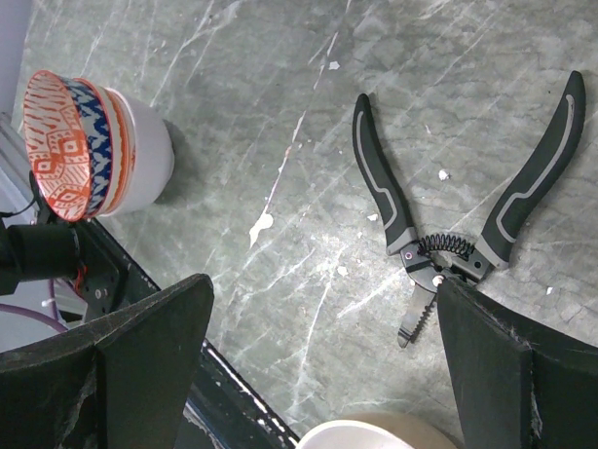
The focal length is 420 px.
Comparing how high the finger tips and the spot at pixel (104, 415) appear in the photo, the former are higher.
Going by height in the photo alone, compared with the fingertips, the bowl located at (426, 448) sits lower.
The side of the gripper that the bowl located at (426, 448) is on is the right.
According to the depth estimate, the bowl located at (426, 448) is 208 millimeters from the camera.
